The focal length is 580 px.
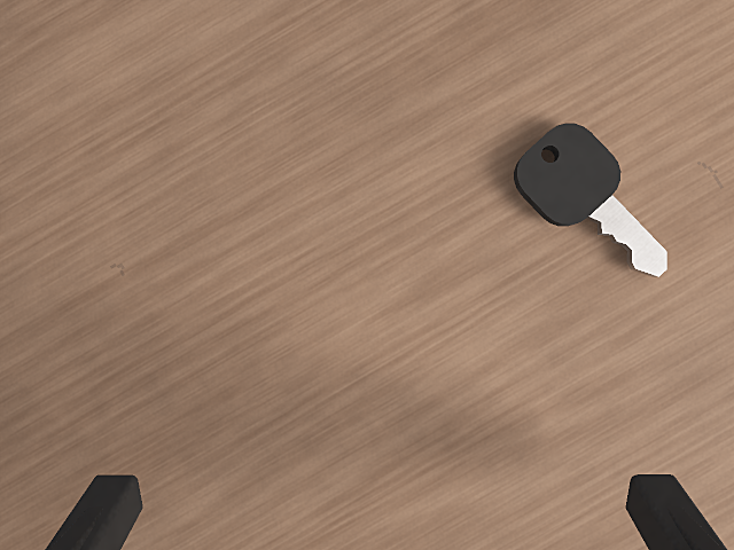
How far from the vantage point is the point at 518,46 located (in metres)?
0.137

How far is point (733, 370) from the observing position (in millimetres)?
131

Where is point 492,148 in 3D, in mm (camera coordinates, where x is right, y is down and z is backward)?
(30, -30, -136)

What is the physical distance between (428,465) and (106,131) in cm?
11.1

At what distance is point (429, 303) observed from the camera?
0.443ft

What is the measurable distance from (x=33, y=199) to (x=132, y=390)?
5.2 centimetres

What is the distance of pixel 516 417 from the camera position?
13.3 cm

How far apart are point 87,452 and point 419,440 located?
7.8 cm

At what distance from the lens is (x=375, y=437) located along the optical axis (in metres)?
0.134

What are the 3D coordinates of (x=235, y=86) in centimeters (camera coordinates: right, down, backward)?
(-3.2, -4.6, -13.9)

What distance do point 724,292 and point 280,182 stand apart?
106 mm

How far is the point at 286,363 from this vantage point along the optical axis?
136 millimetres

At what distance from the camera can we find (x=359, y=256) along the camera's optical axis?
136 millimetres

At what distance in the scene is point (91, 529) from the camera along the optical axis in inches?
4.04
